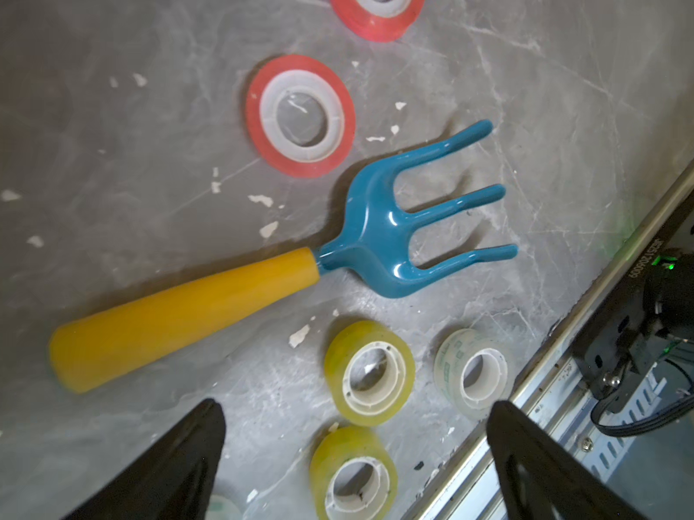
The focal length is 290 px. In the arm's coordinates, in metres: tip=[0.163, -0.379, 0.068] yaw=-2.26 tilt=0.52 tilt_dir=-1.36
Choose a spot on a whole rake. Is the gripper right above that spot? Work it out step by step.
Whole rake: pixel (383, 225)
Spot straight below the gripper: (311, 343)
Offset right in the picture: about 0.038 m
Offset up in the picture: about 0.060 m
Picture right, in the arm's axes = (cos(yaw), sin(yaw)) = (cos(-2.26), sin(-2.26)) = (-0.636, -0.772)
Picture up, in the arm's axes = (-sin(yaw), cos(yaw)) = (0.772, -0.636)
Move = offset right * picture right + offset up * picture up = 0.038 * (-0.636, -0.772) + 0.060 * (0.772, -0.636) = (0.022, -0.067) m
New position = tip + move = (0.163, -0.379) + (0.022, -0.067) = (0.185, -0.446) m
Distance to move = sqrt(0.022^2 + (-0.067)^2) = 0.071 m
Lined up (within 0.02 m)? 0.071 >= 0.02, so no
